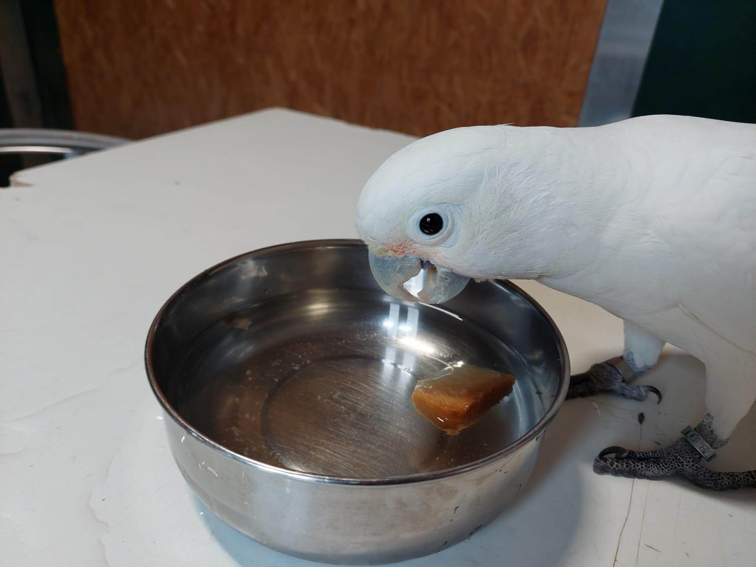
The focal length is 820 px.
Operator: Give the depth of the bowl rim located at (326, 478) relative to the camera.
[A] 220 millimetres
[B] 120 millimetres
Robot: A
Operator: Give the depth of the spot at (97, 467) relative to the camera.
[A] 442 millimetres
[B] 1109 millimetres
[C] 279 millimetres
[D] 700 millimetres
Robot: C
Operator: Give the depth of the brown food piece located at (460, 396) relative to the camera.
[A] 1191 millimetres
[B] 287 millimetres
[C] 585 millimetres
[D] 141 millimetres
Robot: B
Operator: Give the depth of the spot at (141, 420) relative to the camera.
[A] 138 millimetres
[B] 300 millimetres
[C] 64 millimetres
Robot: B
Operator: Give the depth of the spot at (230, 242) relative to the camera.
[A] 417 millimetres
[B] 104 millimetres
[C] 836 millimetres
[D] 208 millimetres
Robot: A
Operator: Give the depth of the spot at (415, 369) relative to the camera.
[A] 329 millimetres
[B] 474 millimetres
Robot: A
